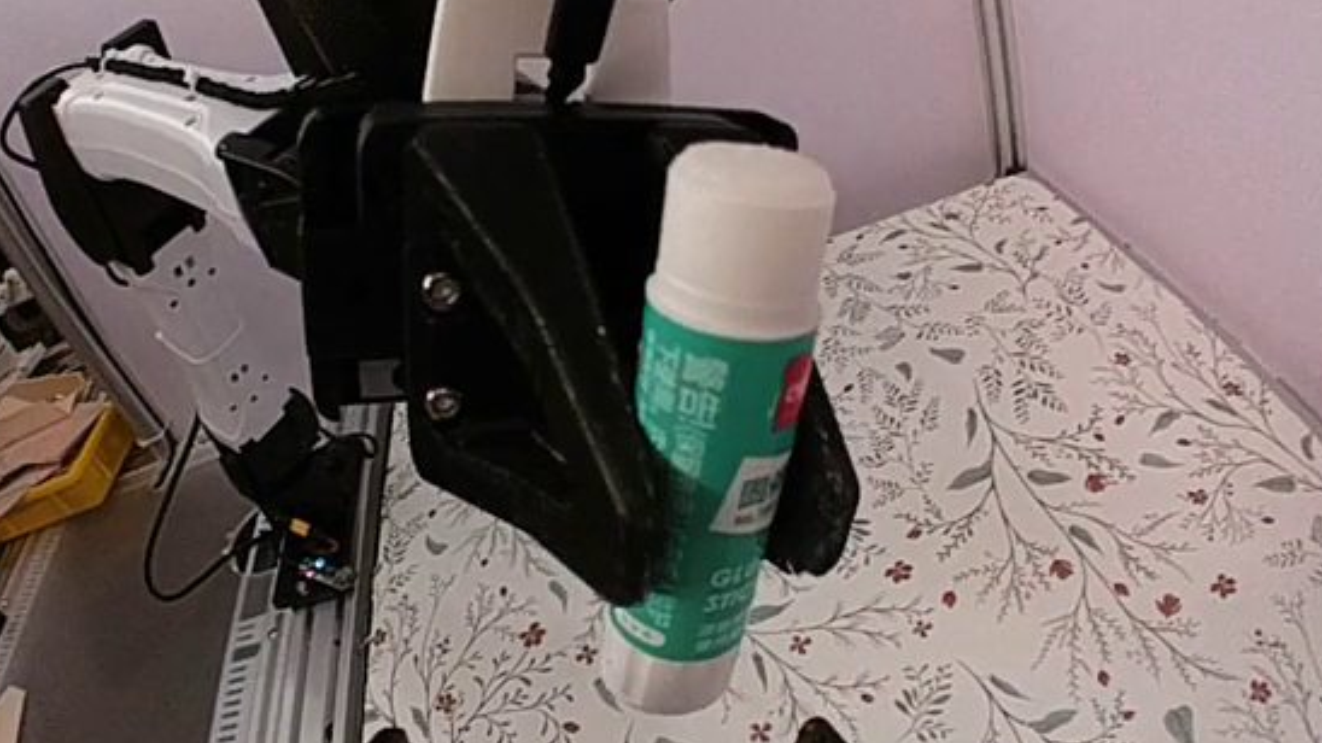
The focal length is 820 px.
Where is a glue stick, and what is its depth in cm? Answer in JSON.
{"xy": [734, 314], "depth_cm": 8.2}
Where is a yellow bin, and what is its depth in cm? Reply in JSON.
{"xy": [85, 483], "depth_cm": 82.9}
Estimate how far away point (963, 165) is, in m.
0.84
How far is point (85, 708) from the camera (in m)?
0.61
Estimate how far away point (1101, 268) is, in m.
0.63
